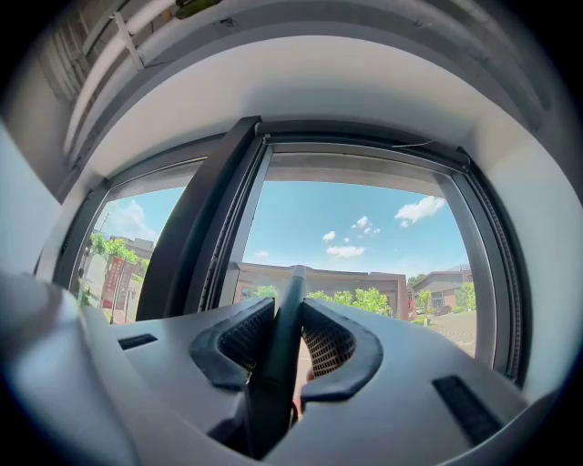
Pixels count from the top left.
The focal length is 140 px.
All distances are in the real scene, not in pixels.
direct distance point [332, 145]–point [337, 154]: 0.053m
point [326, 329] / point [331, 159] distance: 0.484m
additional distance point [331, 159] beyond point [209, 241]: 0.210m
